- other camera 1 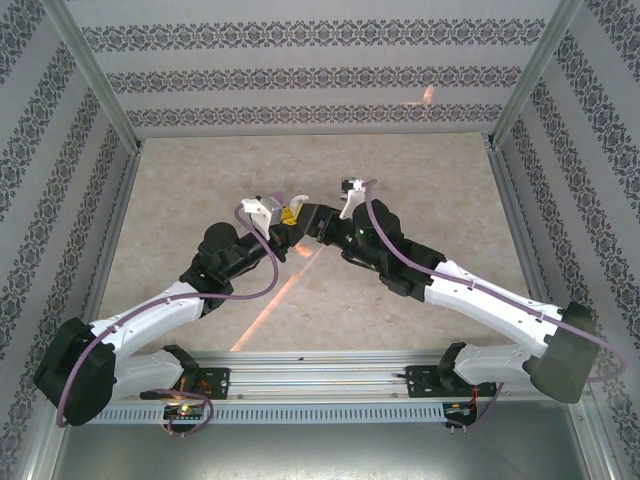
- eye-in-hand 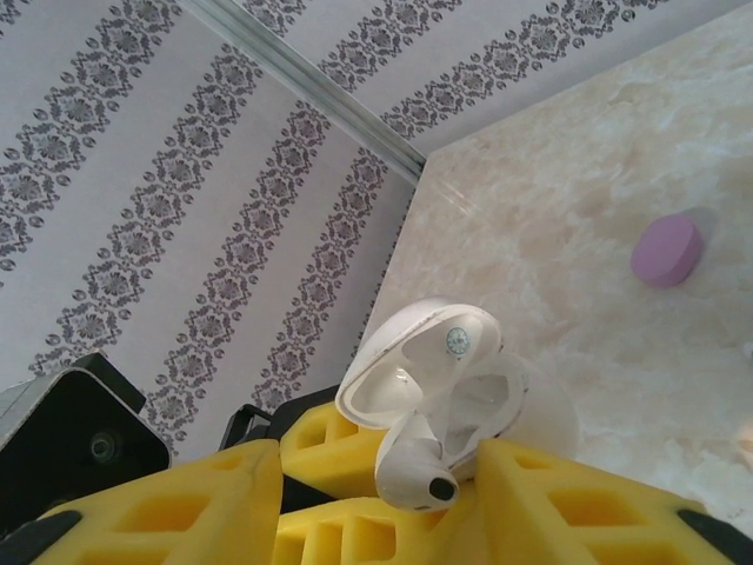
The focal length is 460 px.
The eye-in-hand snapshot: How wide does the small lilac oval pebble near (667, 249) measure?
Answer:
Around 46 millimeters.
